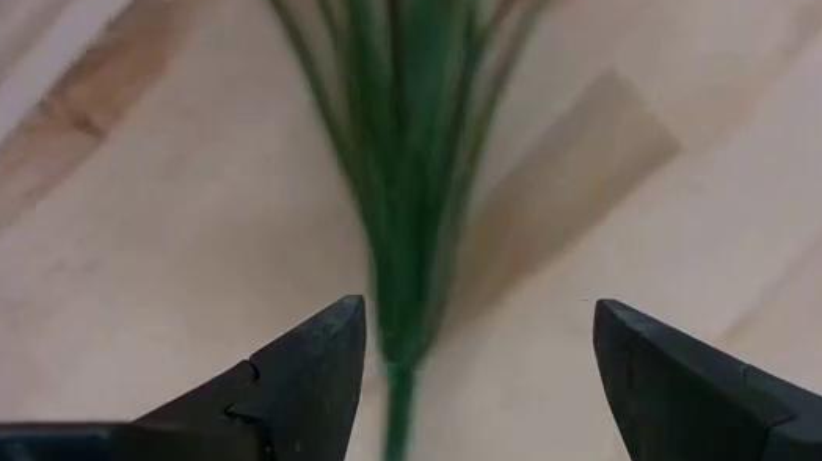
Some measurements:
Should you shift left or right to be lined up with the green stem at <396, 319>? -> Looks like left.
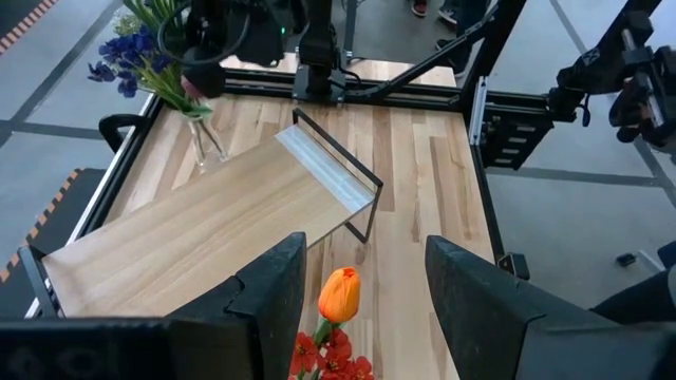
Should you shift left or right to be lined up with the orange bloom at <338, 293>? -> Looks like left.
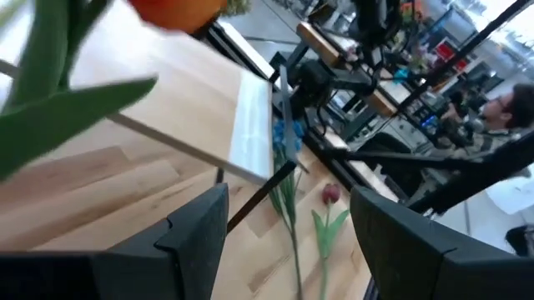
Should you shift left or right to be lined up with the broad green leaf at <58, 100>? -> Looks like left.
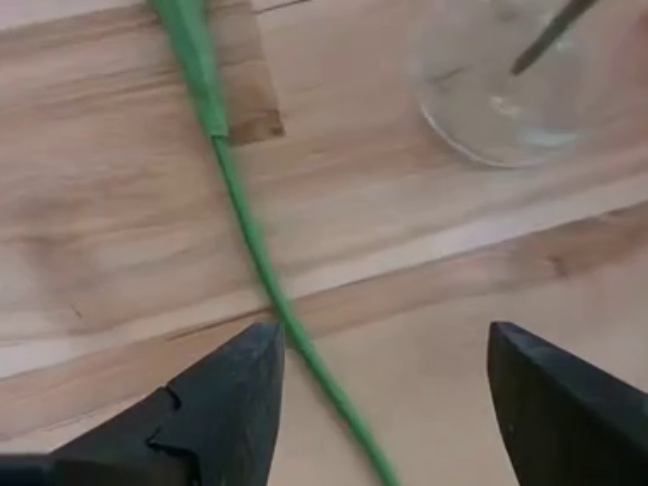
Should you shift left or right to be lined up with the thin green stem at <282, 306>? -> Looks like left.
